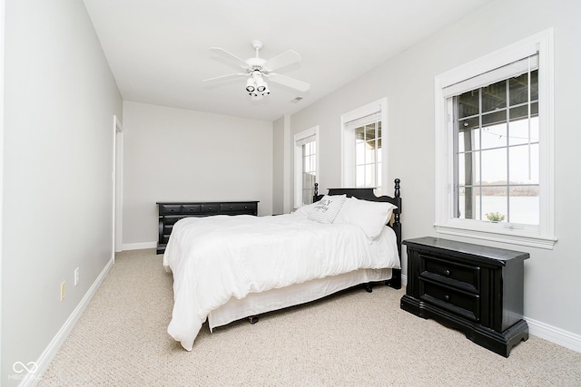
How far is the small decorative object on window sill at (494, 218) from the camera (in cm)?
231.2
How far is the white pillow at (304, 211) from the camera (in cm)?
361.3
